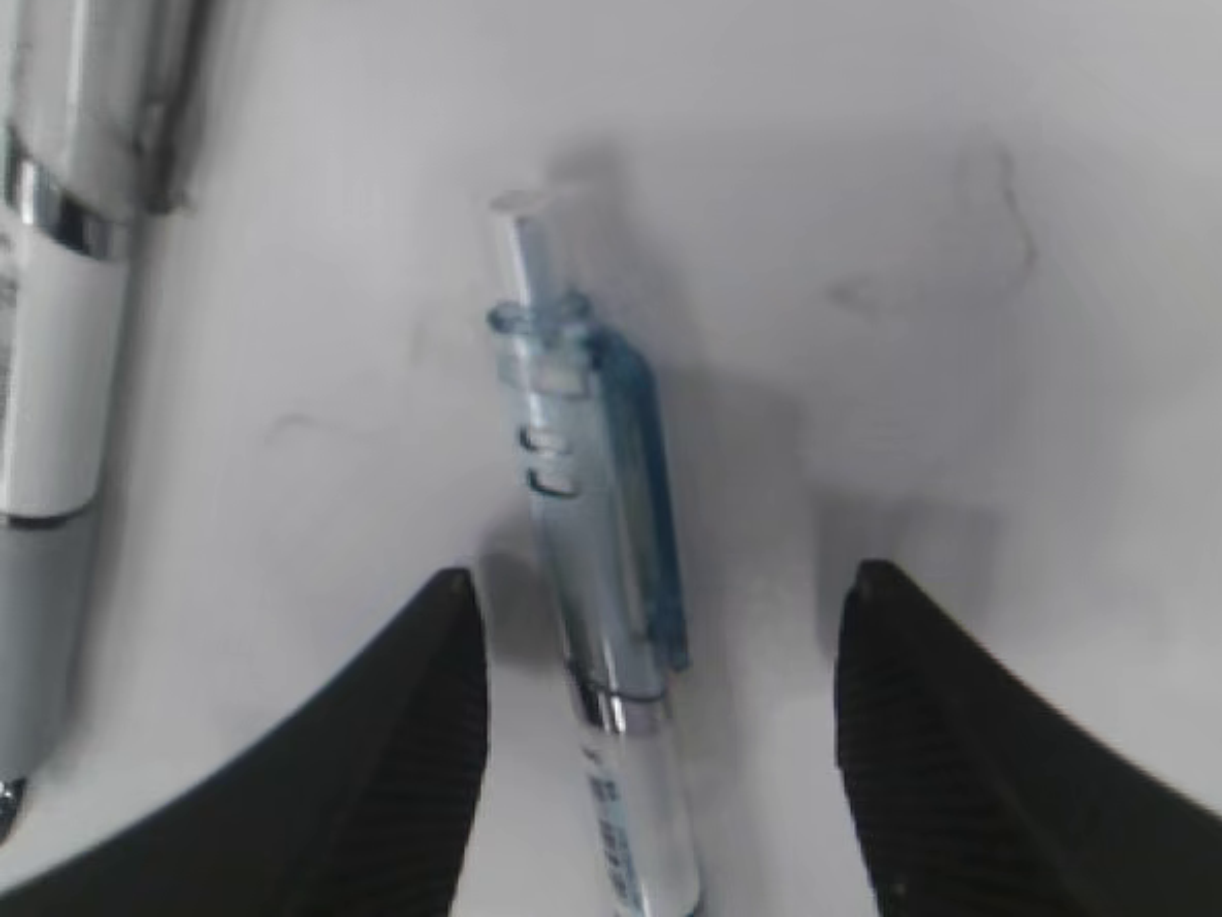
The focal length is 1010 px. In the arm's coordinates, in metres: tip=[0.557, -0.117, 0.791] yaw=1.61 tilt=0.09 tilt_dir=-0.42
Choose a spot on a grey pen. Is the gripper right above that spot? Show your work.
Grey pen: at (62, 339)
Spot straight below the gripper: (655, 594)
Gap right in the picture: about -0.058 m
Gap up in the picture: about 0.036 m
Picture right, in the arm's axes = (cos(yaw), sin(yaw)) = (cos(1.61), sin(1.61)) = (-0.039, 0.999)
Picture up, in the arm's axes = (-sin(yaw), cos(yaw)) = (-0.999, -0.039)
Move = gap right * picture right + gap up * picture up = -0.058 * (-0.039, 0.999) + 0.036 * (-0.999, -0.039) = (-0.034, -0.059) m
Goal = tip + move = (0.557, -0.117) + (-0.034, -0.059) = (0.523, -0.176) m
Length of the move = sqrt((-0.034)^2 + (-0.059)^2) = 0.068 m
Lined up (within 0.02 m)? 0.068 >= 0.02, so no
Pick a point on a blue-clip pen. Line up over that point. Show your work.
Blue-clip pen: at (601, 610)
Spot straight below the gripper: (655, 594)
Gap right in the picture: about -0.006 m
Gap up in the picture: about 0.004 m
Picture right, in the arm's axes = (cos(yaw), sin(yaw)) = (cos(1.61), sin(1.61)) = (-0.039, 0.999)
Picture up, in the arm's axes = (-sin(yaw), cos(yaw)) = (-0.999, -0.039)
Move = gap right * picture right + gap up * picture up = -0.006 * (-0.039, 0.999) + 0.004 * (-0.999, -0.039) = (-0.004, -0.006) m
Goal = tip + move = (0.557, -0.117) + (-0.004, -0.006) = (0.553, -0.123) m
Length of the move = sqrt((-0.004)^2 + (-0.006)^2) = 0.007 m
Lined up to begin with (within 0.02 m)? 0.007 < 0.02, so yes
